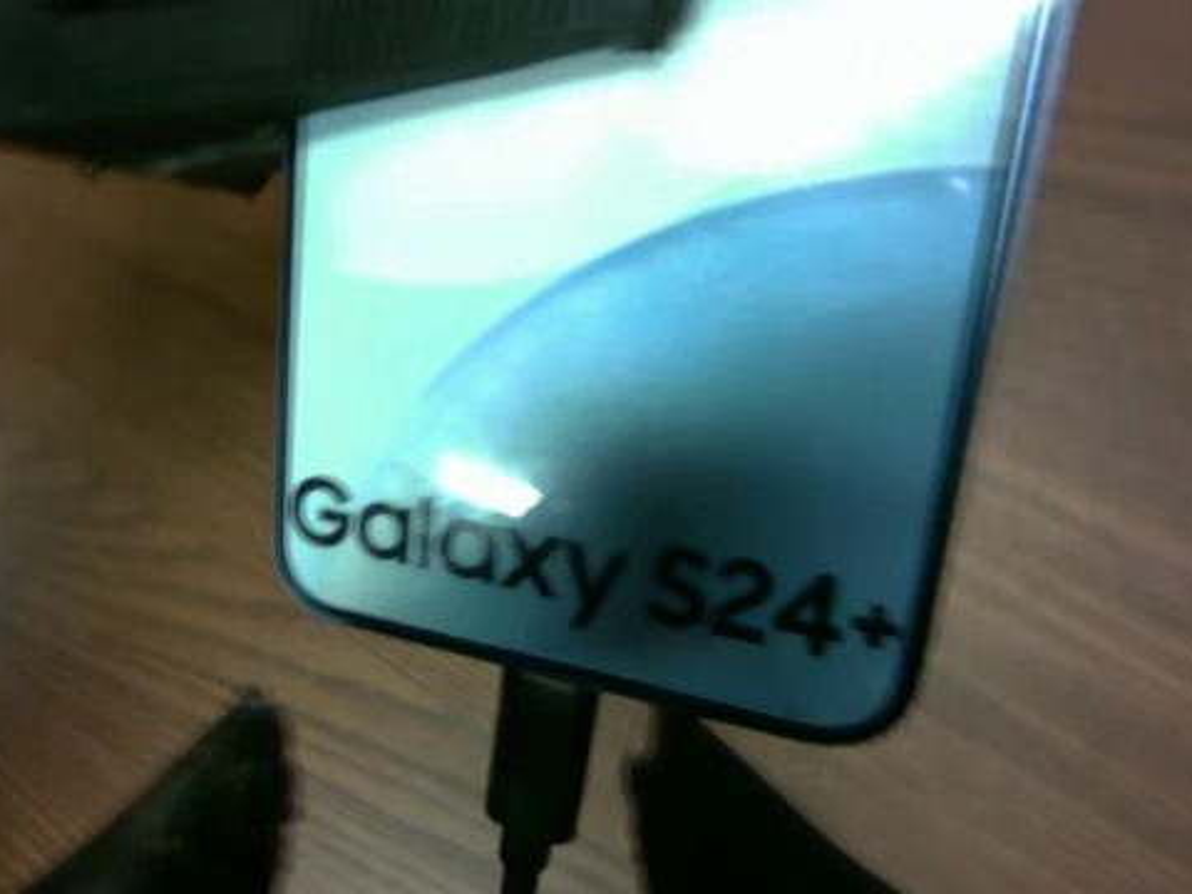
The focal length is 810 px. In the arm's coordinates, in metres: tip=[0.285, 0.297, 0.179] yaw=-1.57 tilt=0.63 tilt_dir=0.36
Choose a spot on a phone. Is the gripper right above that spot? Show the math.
Phone: at (651, 259)
Where the gripper would land: (623, 630)
Offset right in the image ≈ 0.022 m
Offset up in the image ≈ 0.050 m
Image right, in the arm's axes = (cos(yaw), sin(yaw)) = (cos(-1.57), sin(-1.57)) = (0.001, -1.000)
Image up, in the arm's axes = (-sin(yaw), cos(yaw)) = (1.000, 0.001)
Move = offset right * image right + offset up * image up = 0.022 * (0.001, -1.000) + 0.050 * (1.000, 0.001) = (0.050, -0.022) m
Target = tip + move = (0.285, 0.297) + (0.050, -0.022) = (0.335, 0.275) m
Length of the move = sqrt(0.050^2 + (-0.022)^2) = 0.055 m
Lined up (within 0.02 m)? 0.055 >= 0.02, so no
